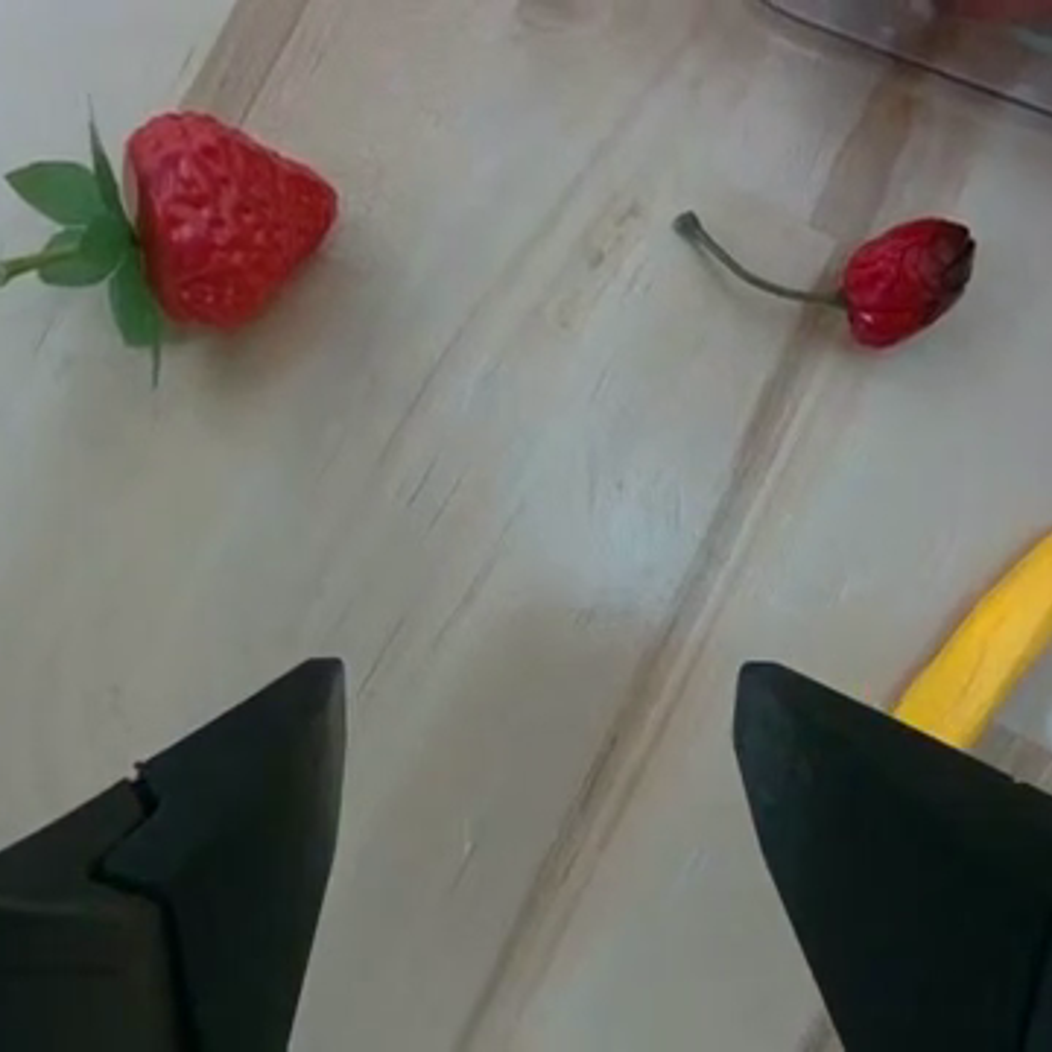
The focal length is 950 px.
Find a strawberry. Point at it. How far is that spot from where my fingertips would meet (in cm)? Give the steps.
Where the fingertips would meet: pixel (546, 700), depth ≈ 11.0 cm
Strawberry: pixel (232, 206), depth ≈ 14.0 cm
Forward = object depth - fingertip depth = 14.0 - 11.0 = 3.0 cm
Right of the fingertips ≈ -4.4 cm
Down from the fingertips ≈ -6.8 cm
Total distance = √(forward² + right² + down²) = √(3.0² + (-4.4)² + (-6.8)²) = 8.6 cm
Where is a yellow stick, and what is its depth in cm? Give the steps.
Location: (954, 699)
Edge pixels: (976, 607), (1039, 654)
Apparent size = √((1039 - 976)² + (654 - 607)²) = 79 px
True size ≈ 1.3 cm
Depth = focal length · true size / apparent size = 950 · 1.3 / 79 = 15.6 cm
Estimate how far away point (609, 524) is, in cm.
16.9
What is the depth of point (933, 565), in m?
0.172
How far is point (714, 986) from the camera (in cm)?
16.9
